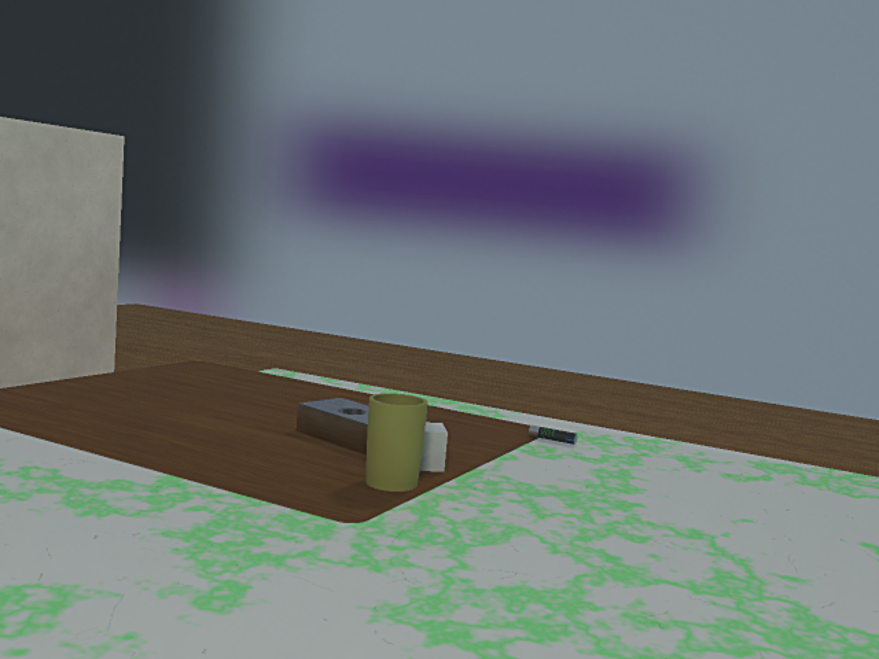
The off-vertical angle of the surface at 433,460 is 0°.
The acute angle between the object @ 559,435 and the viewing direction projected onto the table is 65°.
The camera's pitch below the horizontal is 7°.
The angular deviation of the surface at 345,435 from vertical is 0°.
